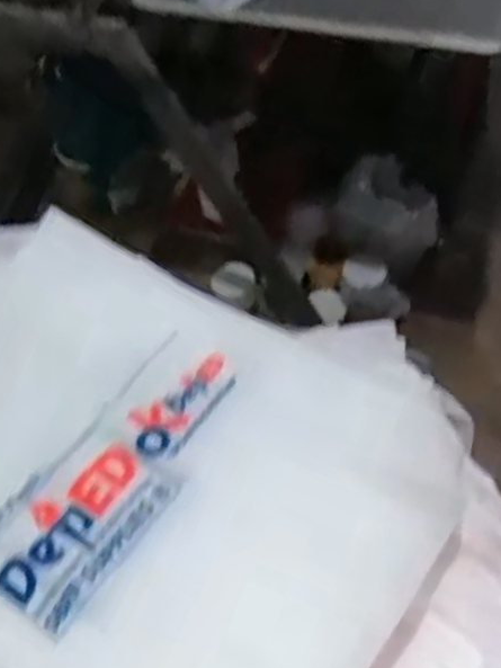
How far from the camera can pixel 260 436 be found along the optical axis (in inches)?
20.78

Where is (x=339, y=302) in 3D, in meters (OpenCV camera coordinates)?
(0.200, -0.061, 1.736)

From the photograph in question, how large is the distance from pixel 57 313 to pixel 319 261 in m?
1.17

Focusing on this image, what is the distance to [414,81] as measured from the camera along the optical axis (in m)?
1.51

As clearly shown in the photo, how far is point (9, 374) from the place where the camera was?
636mm

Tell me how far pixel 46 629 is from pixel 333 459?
21.9cm

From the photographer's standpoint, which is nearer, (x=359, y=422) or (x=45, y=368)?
(x=359, y=422)

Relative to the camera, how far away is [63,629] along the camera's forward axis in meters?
0.50

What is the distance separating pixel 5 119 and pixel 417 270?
1.05 meters

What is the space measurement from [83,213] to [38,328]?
1533 millimetres

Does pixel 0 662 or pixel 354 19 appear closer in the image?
pixel 0 662

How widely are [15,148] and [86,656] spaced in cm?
171.0

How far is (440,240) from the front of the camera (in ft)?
6.18

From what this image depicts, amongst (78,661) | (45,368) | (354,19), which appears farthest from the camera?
(354,19)

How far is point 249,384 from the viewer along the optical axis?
0.57 metres

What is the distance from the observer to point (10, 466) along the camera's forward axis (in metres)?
0.60

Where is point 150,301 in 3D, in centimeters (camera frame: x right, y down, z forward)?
(-8.0, -2.2, 64.4)

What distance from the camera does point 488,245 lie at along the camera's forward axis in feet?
6.17

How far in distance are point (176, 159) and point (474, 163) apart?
642mm

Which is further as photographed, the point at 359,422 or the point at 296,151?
the point at 296,151

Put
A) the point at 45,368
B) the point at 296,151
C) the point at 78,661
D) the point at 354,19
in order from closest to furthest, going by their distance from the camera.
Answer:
the point at 78,661
the point at 45,368
the point at 354,19
the point at 296,151

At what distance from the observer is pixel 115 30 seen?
4.101ft

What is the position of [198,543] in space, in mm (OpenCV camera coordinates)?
(-34, 142, 511)
